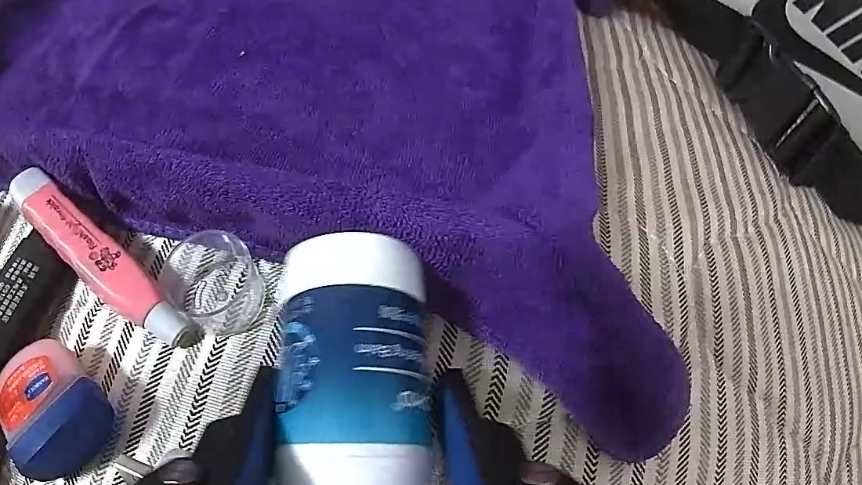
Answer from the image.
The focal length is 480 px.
Does a 5 centimeters opening suffice to grasp the blue label at (x=352, y=381) across its width?
=> yes
Give me the depth of the bottle at (x=352, y=477).
=> 8.7 centimeters
Please tell me whether the purple towel at (x=278, y=74) or the blue label at (x=352, y=381) is farther from the camera.
=> the purple towel
